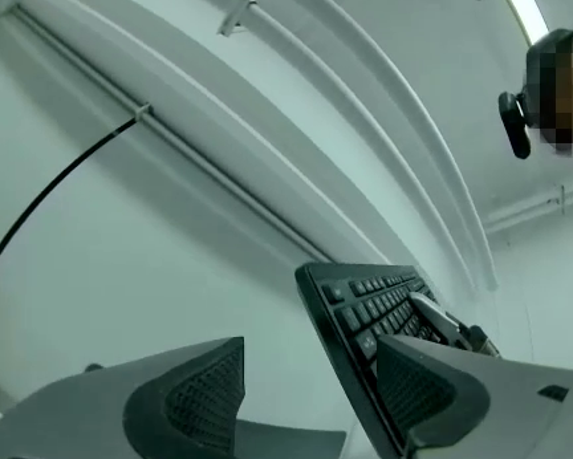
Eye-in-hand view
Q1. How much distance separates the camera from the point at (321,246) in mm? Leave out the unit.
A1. 1018

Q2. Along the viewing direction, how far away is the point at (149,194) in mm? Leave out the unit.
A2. 692

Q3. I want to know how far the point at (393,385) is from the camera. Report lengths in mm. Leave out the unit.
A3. 61

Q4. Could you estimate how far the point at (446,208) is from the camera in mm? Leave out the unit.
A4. 942

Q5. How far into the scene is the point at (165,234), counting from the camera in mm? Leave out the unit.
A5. 682

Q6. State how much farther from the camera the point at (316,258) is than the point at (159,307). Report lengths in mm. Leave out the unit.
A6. 431

